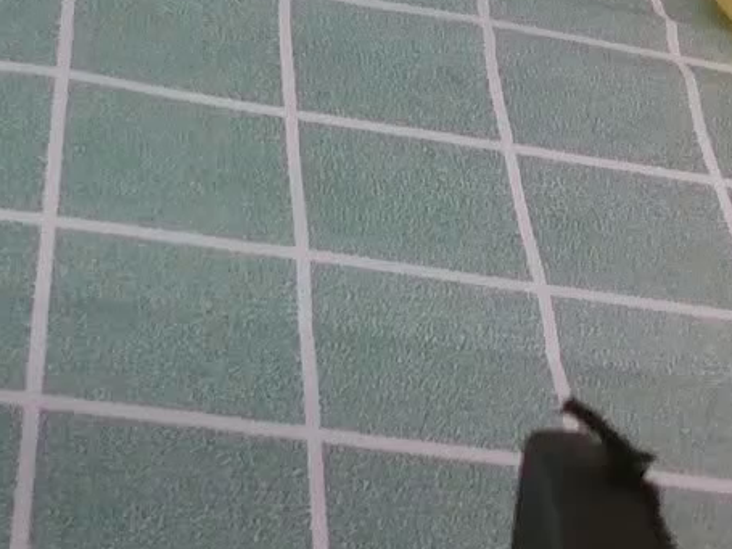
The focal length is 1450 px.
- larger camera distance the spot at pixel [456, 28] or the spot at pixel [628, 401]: The spot at pixel [456, 28]
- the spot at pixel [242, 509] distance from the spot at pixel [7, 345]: 4.9 centimeters
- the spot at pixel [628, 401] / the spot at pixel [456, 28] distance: 10.2 centimeters
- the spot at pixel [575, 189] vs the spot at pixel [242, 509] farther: The spot at pixel [575, 189]
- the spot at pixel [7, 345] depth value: 24.5 centimeters
